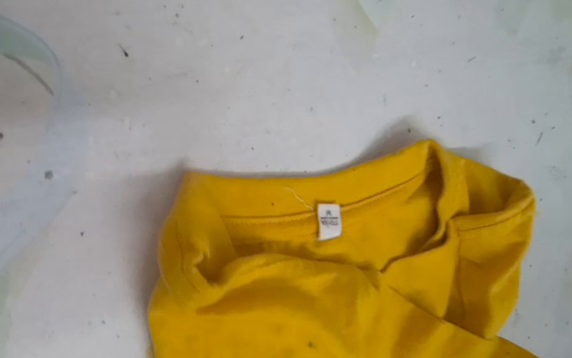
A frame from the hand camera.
I'd like to know which is nearer the camera: point (516, 239) or point (350, 214).
=> Point (350, 214)
distance camera point (391, 24)
In cm, please.
=> 24.3 cm
What's the 3D distance point (394, 109) to point (36, 336)? In cm, please.
=> 20.4 cm
